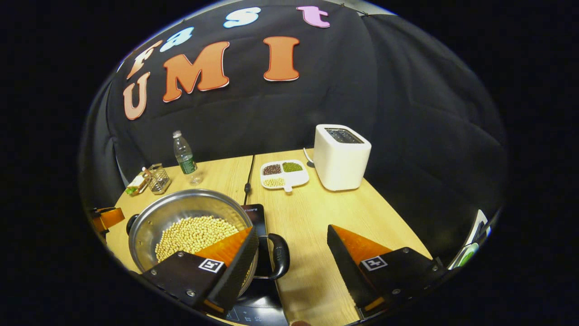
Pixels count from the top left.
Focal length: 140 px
[request] On a mirror-reversed display of this view, which side of the bottle @ (x=184, y=158) would the toaster show up on, left or right?
[reply] left
[request] If you cropped inward from the right edge of this photo, which would be cut off first, the toaster or the bottle @ (x=184, y=158)?
[reply] the toaster
